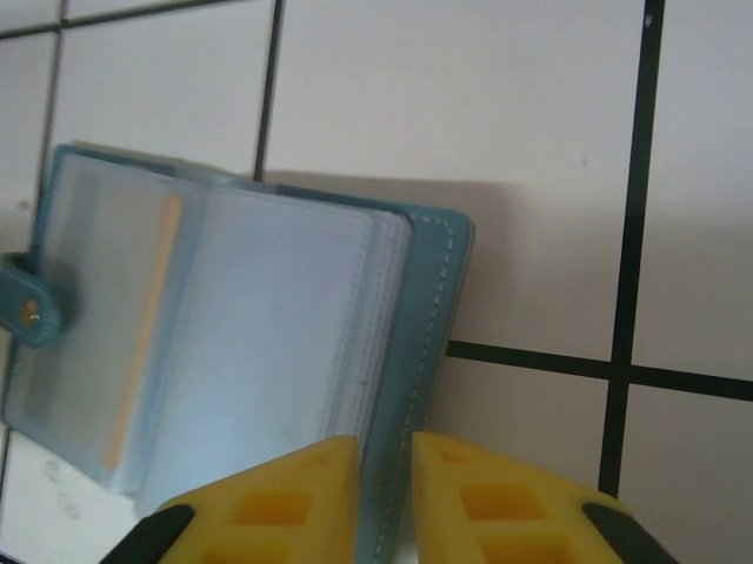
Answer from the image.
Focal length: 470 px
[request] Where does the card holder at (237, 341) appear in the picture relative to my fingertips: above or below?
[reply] above
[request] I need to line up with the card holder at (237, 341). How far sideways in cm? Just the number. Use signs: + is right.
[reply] -3.8
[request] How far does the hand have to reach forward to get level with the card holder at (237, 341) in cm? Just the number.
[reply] 3.3
